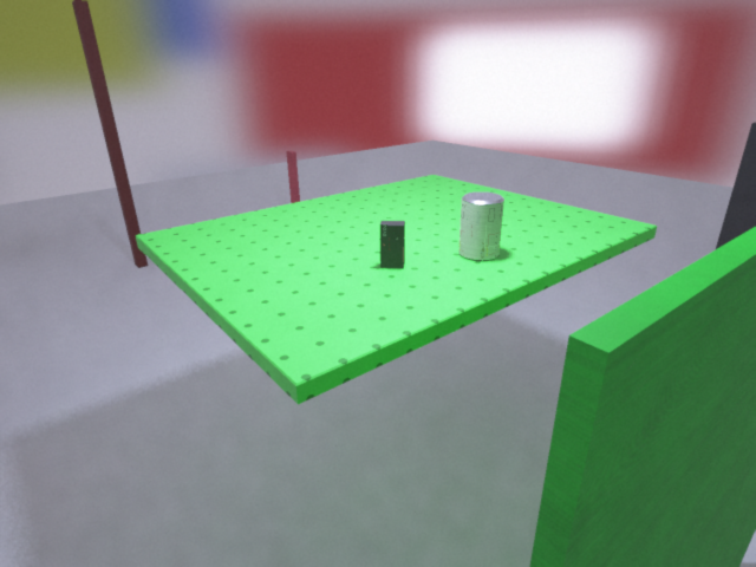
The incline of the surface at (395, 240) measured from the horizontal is 90°.
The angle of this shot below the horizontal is 25°.
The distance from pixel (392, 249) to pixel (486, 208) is 17.3 cm.
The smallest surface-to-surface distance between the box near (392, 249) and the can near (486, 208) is 10.7 cm.
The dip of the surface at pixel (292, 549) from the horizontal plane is 0°.
